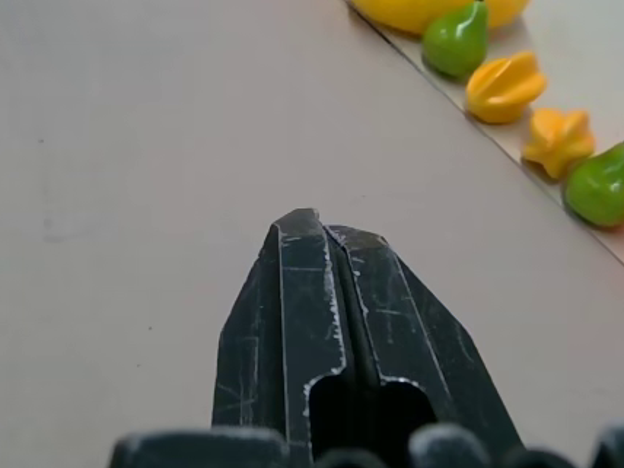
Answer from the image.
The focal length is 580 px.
Looking at this photo, what's the depth of point column 604, row 180? Answer in a sentence.
Point column 604, row 180 appears at a camera distance of 23.3 cm.
distance from camera to point column 387, row 79? Answer in a sentence.
As far as I can tell, point column 387, row 79 is 28.8 cm from the camera.
Estimate the distance from the camera to point column 426, row 384. Answer in a sentence.
Along the camera's viewing axis, point column 426, row 384 is 6.2 cm out.
From the camera's point of view, how much farther is point column 102, row 241 than point column 346, row 293? Answer in a sentence.
Depth-wise, point column 102, row 241 exceeds point column 346, row 293 by 11.1 cm.
If I'm looking through this camera, how far away is point column 340, row 344? Answer in a sentence.
Looking through the camera, point column 340, row 344 is about 6.4 cm away.
Find the distance between point column 387, row 79 and point column 604, row 180. Answer in a sentence.
As the crow flies, point column 387, row 79 to point column 604, row 180 is 11.1 cm.
